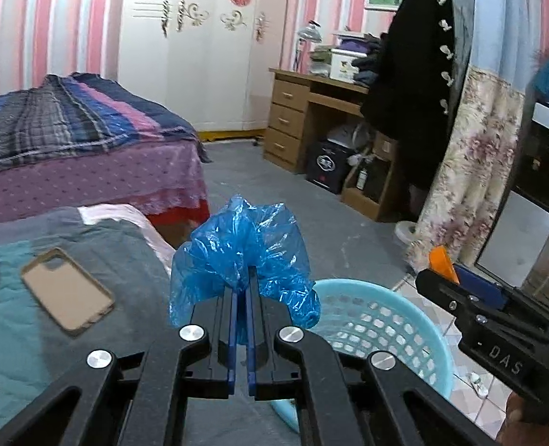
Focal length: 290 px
Not the pixel distance, the real one: how far is point (367, 130) from point (80, 102) (centimeters)?

Somewhere around 164.8 centimetres.

Please report the distance between the lens and point (388, 320). Give it in centimeters.

39.7 centimetres or so.

Distance from camera to point (371, 175) minus distance to point (60, 116): what is it (centimeters)?

86.4 centimetres farther.

Camera-to-point (80, 102) range (centimeters)?

Somewhere near 106.6 centimetres.

What is the depth value of point (367, 130) (centimeters)?

It's roughly 177.1 centimetres from the lens.

